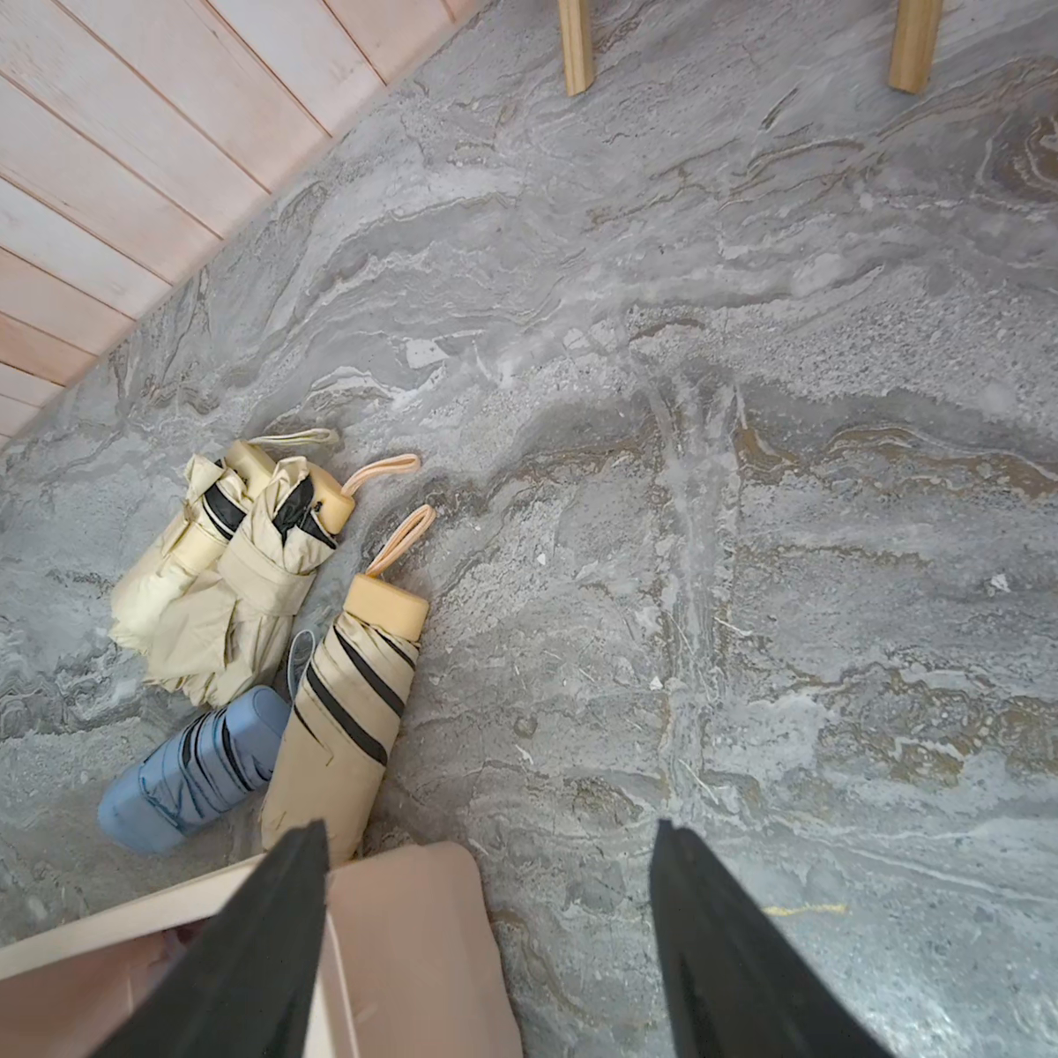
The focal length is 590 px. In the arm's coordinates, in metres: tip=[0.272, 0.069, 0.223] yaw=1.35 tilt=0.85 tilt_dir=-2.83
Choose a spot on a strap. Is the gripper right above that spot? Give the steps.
Strap: at (413, 526)
Going straight down, the gripper lands at: (727, 740)
Error right in the picture ≈ -0.182 m
Error up in the picture ≈ 0.113 m
Picture right, in the arm's axes = (cos(yaw), sin(yaw)) = (cos(1.35), sin(1.35)) = (0.219, 0.976)
Picture up, in the arm's axes = (-sin(yaw), cos(yaw)) = (-0.976, 0.219)
Move = error right · picture right + error up · picture up = -0.182 · (0.219, 0.976) + 0.113 · (-0.976, 0.219) = (-0.150, -0.153) m
Target = tip + move = (0.272, 0.069) + (-0.150, -0.153) = (0.122, -0.084) m
Distance to move = √((-0.150)² + (-0.153)²) = 0.214 m
Lined up (within 0.02 m)? 0.214 ≥ 0.02, so no
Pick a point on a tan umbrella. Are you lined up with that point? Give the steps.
Tan umbrella: at (353, 692)
Going straight down, the gripper lands at: (727, 740)
Error right in the picture ≈ -0.196 m
Error up in the picture ≈ 0.016 m
Picture right, in the arm's axes = (cos(yaw), sin(yaw)) = (cos(1.35), sin(1.35)) = (0.219, 0.976)
Picture up, in the arm's axes = (-sin(yaw), cos(yaw)) = (-0.976, 0.219)
Move = error right · picture right + error up · picture up = -0.196 · (0.219, 0.976) + 0.016 · (-0.976, 0.219) = (-0.059, -0.188) m
Target = tip + move = (0.272, 0.069) + (-0.059, -0.188) = (0.213, -0.119) m
Distance to move = √((-0.059)² + (-0.188)²) = 0.197 m
Lined up (within 0.02 m)? 0.197 ≥ 0.02, so no
